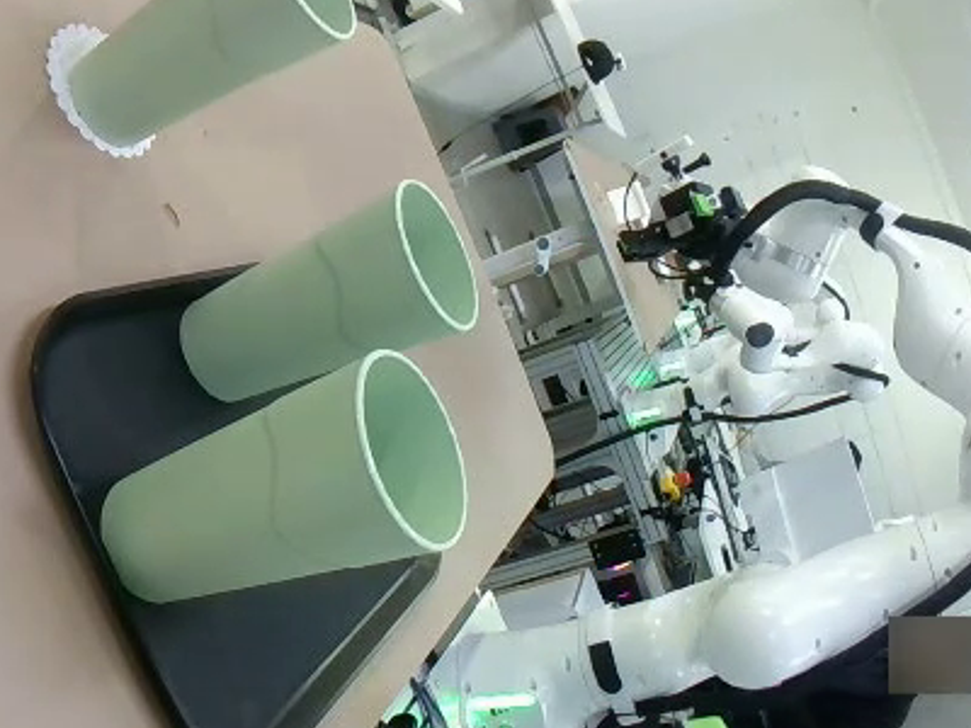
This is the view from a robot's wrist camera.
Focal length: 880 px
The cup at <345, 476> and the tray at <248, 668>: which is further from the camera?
tray

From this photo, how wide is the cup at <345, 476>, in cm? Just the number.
6.9

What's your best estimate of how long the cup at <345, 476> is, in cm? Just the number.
16.8

